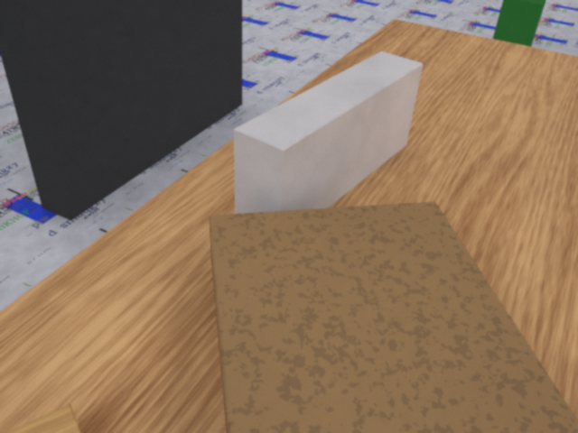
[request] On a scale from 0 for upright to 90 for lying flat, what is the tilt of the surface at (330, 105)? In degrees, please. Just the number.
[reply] 90
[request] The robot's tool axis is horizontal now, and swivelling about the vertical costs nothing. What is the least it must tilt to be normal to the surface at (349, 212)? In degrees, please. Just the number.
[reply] 90
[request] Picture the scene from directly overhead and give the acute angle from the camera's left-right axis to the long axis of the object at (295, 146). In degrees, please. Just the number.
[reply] 53
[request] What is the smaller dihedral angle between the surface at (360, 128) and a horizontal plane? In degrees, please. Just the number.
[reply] 90
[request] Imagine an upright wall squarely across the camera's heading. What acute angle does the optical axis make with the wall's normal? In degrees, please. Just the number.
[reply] 37
